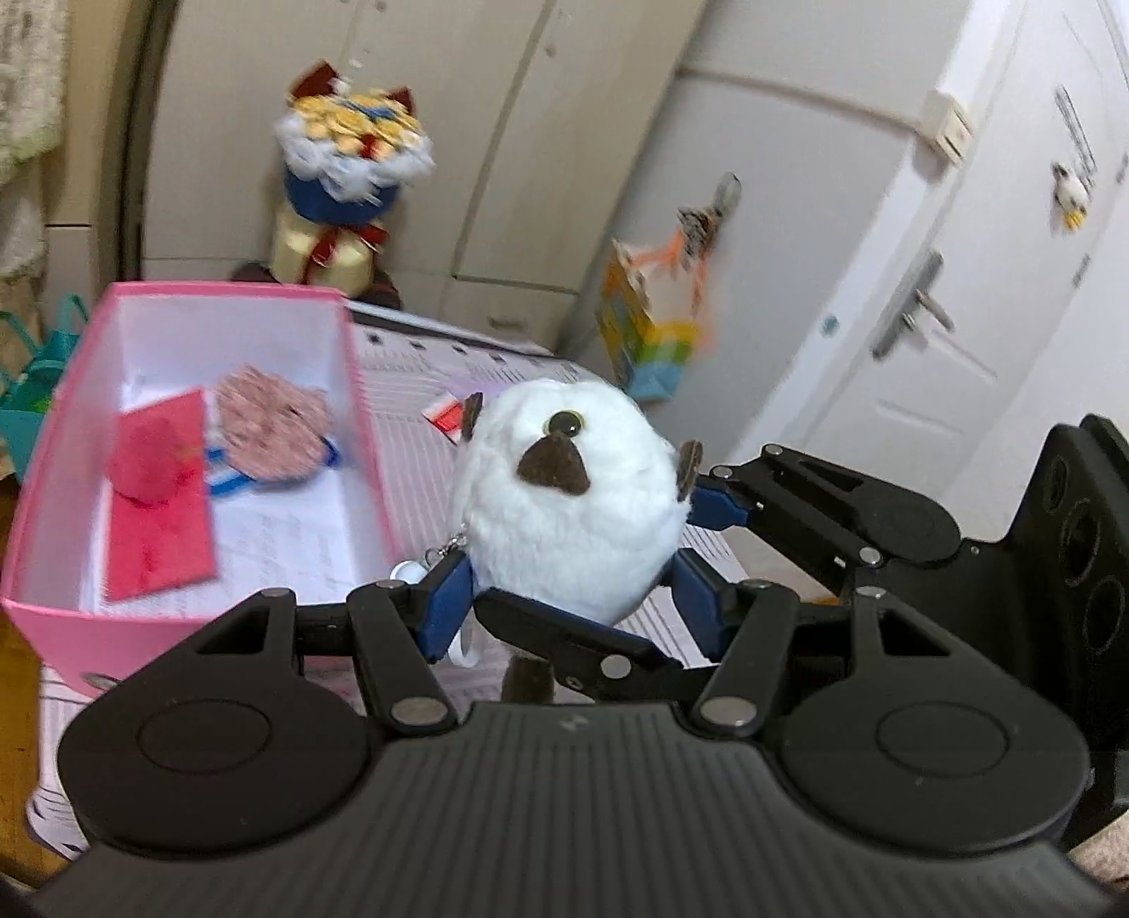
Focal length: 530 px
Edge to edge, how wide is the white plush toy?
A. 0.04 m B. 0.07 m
B.
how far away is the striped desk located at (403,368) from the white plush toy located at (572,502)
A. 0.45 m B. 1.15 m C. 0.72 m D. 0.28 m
A.
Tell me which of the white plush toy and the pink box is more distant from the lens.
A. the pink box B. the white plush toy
A.
